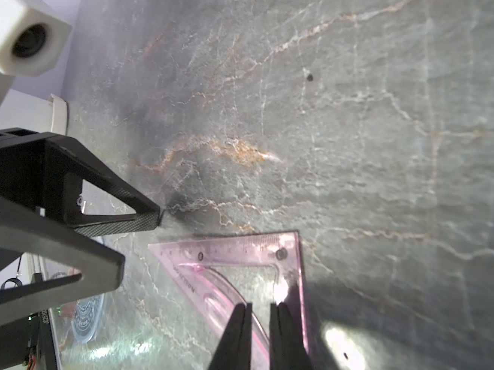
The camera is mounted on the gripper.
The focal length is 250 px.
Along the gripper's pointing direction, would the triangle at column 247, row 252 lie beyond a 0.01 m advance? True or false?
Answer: true
